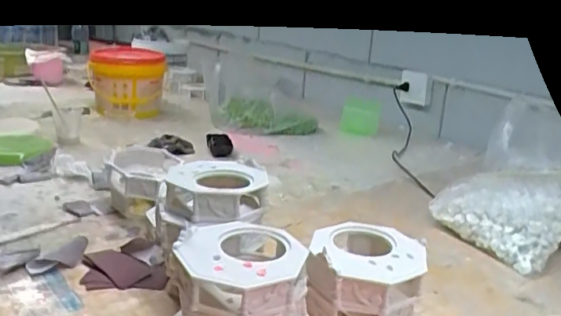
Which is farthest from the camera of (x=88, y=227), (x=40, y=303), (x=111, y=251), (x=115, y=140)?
(x=115, y=140)

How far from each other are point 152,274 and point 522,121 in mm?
581

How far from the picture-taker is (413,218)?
0.881 meters

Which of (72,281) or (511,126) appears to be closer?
(72,281)

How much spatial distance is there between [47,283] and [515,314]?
0.557 m

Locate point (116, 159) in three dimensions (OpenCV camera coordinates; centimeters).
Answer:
(-27.3, 0.2, 89.9)

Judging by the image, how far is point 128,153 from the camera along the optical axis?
2.822ft

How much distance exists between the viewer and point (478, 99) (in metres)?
1.444

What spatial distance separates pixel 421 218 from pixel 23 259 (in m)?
0.591

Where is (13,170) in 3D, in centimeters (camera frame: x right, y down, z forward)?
(-47.6, 2.3, 96.3)

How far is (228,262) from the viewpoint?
479 millimetres

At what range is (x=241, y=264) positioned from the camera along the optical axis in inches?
18.67

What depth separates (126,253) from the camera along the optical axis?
0.698 meters

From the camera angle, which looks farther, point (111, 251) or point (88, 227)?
point (88, 227)

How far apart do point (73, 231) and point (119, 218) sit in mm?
76

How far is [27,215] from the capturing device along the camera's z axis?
0.784 meters

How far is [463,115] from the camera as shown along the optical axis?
1454 millimetres

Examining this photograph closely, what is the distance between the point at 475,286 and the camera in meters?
0.715

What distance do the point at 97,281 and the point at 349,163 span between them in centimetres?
76.0

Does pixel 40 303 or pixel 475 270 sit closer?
pixel 40 303

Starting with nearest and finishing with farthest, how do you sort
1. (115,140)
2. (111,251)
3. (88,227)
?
(111,251) < (88,227) < (115,140)

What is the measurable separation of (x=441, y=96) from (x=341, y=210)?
2.289 feet

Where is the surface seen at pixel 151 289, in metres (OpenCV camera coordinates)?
(-0.151, 0.154, 0.633)
